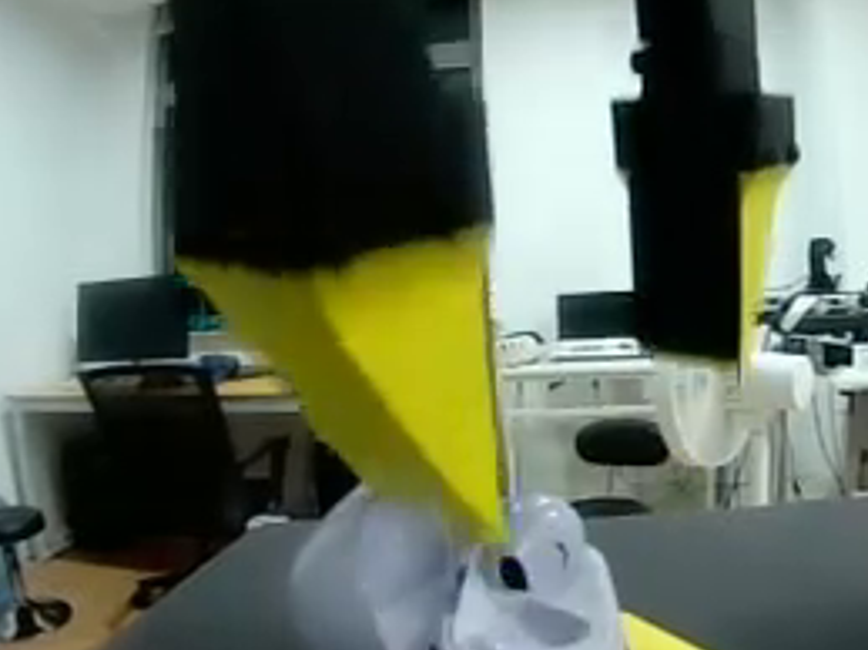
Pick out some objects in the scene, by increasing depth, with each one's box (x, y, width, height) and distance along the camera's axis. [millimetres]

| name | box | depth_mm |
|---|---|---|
| black office chair | [80, 362, 212, 244] | 1780 |
| black office chair | [573, 419, 97, 100] | 2079 |
| computer monitor | [77, 275, 111, 94] | 2600 |
| computer monitor | [556, 291, 81, 47] | 2668 |

